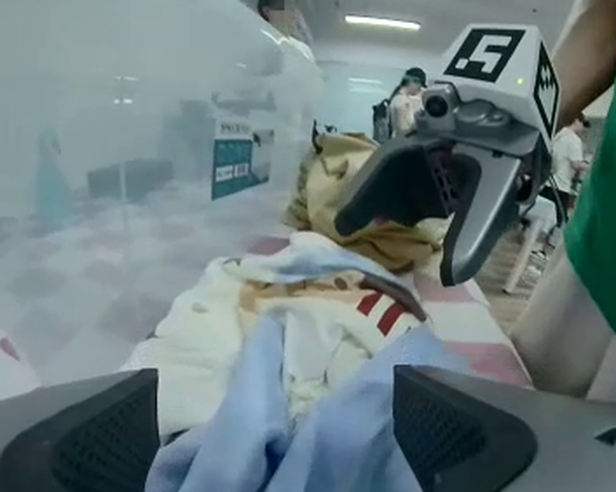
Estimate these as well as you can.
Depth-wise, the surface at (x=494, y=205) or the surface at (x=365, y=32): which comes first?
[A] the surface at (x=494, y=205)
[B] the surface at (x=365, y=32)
[A]

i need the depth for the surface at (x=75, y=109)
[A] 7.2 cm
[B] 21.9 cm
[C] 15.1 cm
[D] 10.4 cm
[D]

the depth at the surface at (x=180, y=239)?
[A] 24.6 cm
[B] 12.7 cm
[A]

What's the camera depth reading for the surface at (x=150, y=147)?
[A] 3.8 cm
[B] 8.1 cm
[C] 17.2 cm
[C]

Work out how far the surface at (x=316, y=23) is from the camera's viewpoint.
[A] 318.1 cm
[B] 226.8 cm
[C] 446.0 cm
[C]

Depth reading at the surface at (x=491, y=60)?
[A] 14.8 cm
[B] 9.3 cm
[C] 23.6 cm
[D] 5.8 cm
[A]

